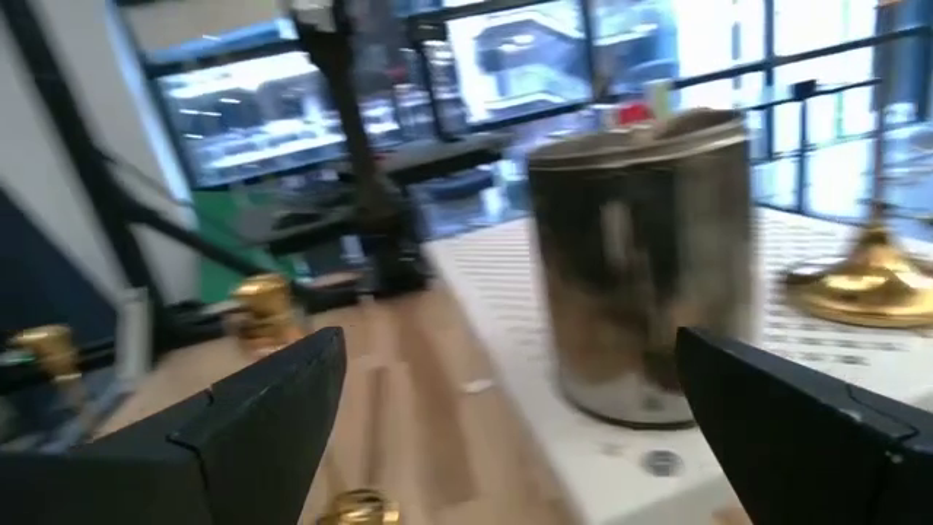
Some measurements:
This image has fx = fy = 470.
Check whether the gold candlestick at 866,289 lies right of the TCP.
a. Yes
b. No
a
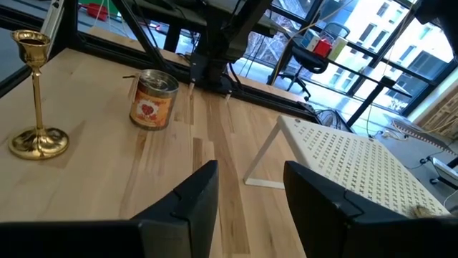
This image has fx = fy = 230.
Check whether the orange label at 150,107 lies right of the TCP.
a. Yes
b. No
b
